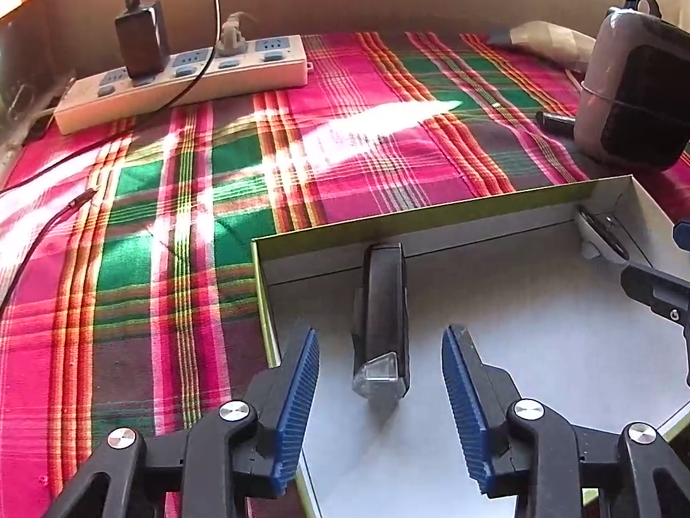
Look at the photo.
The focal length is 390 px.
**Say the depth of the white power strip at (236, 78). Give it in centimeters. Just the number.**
30.5

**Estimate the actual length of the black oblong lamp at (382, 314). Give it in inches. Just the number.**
2.9

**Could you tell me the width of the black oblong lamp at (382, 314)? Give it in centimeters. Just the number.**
2.2

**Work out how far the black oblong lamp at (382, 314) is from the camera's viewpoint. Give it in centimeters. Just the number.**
15.3

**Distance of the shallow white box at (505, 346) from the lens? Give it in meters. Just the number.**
0.176

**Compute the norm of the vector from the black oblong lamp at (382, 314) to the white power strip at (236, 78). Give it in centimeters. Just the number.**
26.0

